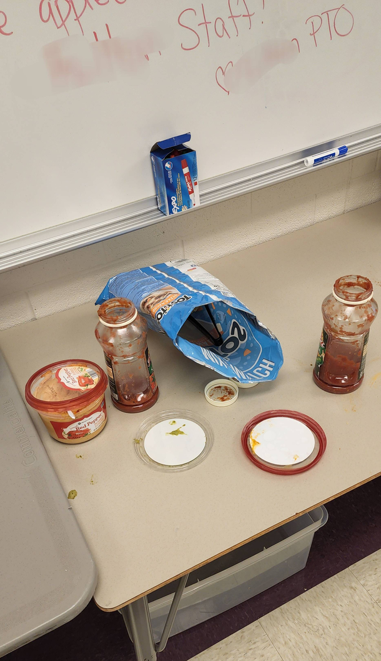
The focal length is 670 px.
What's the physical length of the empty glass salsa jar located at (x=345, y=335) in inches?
about 7.5 inches
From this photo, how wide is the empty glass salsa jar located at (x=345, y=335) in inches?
about 2.9 inches
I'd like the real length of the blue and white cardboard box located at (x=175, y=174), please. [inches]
about 5.2 inches
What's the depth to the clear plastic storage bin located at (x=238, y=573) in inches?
about 50.0 inches
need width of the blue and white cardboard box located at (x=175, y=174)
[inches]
about 3.0 inches
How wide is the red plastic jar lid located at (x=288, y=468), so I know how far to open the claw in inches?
about 5.2 inches
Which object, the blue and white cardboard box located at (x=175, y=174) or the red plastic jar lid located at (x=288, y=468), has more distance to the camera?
the blue and white cardboard box
